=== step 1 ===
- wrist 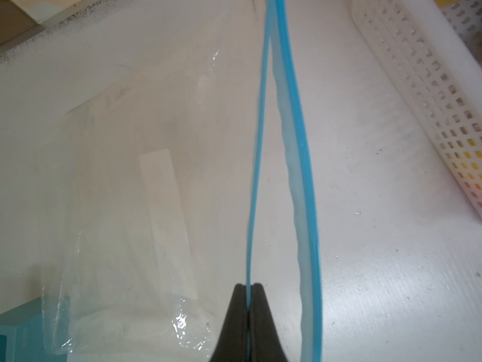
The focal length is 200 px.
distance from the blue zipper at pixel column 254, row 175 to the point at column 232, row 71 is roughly 12.6 centimetres
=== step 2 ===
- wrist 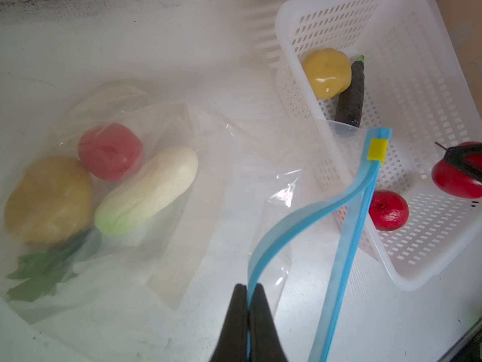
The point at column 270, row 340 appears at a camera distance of 6.3 centimetres.
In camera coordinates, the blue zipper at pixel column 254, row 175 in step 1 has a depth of 24.4 centimetres.
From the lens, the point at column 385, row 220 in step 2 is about 29.1 centimetres away.
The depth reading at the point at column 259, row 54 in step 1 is 25.1 centimetres.
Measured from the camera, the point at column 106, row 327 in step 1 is 26.5 centimetres away.
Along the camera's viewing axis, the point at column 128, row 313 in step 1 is 26.1 centimetres out.
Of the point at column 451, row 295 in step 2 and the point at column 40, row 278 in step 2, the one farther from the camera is the point at column 451, row 295 in step 2.
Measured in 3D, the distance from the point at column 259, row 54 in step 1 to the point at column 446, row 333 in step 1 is 35.9 centimetres.
